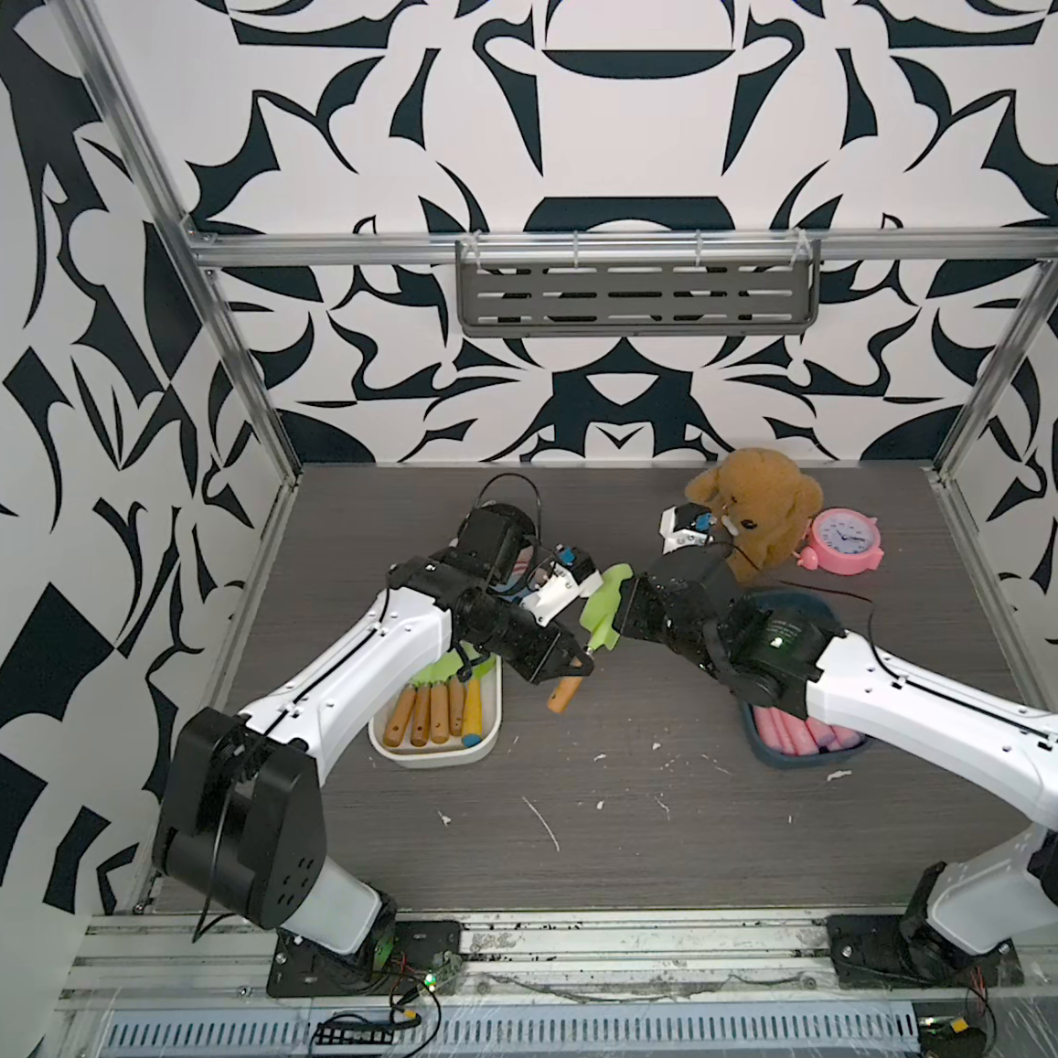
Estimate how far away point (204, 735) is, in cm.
45.7
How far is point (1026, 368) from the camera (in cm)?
106.7
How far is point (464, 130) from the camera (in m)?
0.85
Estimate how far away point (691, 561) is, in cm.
58.7
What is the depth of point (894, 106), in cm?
83.1
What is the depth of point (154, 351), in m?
0.90
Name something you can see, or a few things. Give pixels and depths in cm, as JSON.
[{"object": "pink alarm clock", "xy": [838, 540], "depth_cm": 110.1}]
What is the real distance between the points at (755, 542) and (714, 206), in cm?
47.7
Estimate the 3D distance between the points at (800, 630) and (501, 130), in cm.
69.4
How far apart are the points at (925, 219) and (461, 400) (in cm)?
73.5
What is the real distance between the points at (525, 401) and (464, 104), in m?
0.45
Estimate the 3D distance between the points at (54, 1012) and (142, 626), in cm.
41.4
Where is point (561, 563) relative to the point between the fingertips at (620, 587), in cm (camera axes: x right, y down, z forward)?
-6.6, -2.9, -3.7
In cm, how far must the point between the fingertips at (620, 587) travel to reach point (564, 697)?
14.6
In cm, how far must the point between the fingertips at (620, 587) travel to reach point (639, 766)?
25.9
